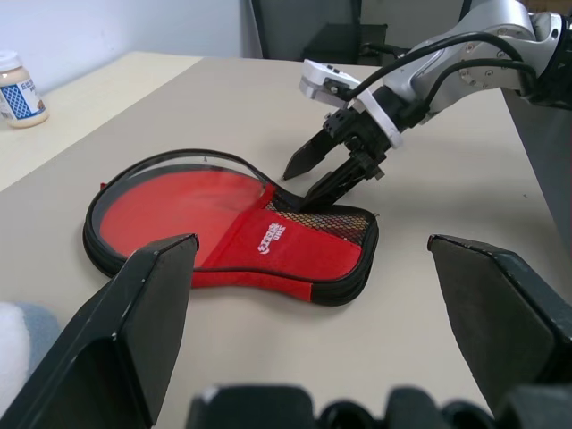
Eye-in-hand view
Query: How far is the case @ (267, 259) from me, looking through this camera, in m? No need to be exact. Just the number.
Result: 0.29
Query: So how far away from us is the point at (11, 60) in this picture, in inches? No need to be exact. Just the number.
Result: 22
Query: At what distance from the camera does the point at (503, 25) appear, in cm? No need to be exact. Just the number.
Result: 25
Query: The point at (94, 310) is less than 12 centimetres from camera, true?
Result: yes
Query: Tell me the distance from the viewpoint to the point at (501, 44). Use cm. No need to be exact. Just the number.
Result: 25
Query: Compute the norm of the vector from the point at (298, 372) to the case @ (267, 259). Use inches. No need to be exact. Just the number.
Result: 4
